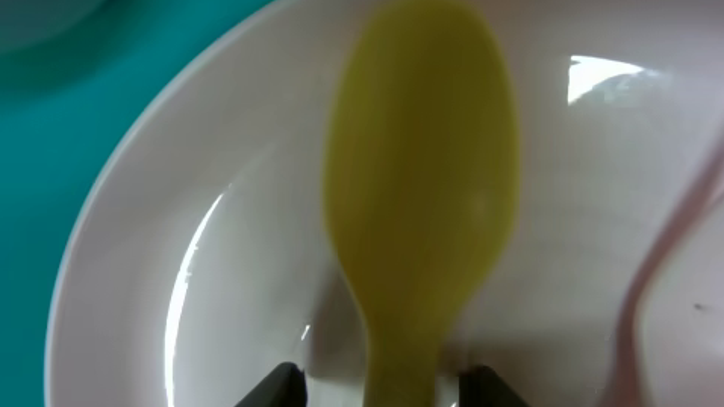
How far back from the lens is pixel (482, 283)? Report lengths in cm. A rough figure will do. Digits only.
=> 9
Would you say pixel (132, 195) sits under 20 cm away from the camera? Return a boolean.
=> True
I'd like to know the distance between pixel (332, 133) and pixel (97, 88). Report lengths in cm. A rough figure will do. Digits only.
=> 6
